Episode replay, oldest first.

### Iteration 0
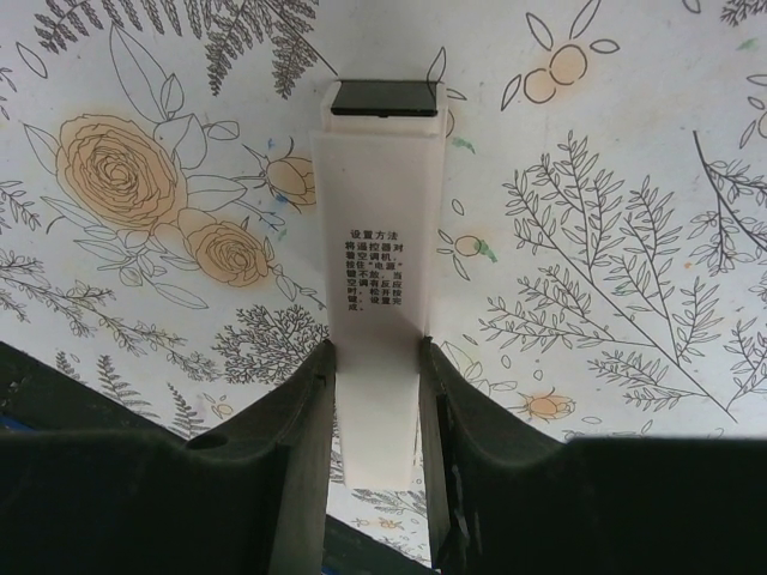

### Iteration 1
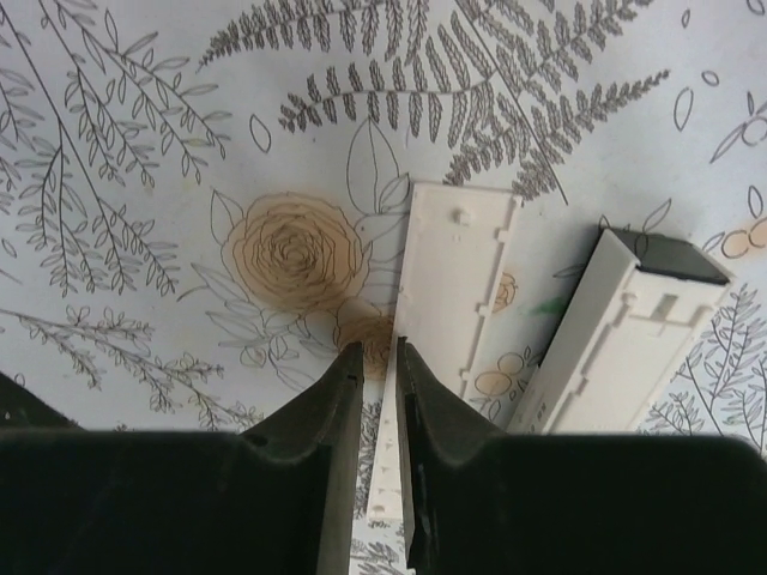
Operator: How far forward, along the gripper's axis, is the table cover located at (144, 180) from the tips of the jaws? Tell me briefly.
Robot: 2.2 cm or so.
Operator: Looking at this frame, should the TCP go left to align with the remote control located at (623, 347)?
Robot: No.
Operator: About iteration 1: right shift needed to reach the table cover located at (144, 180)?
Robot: No.
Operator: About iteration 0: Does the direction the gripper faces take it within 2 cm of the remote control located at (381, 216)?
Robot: No.
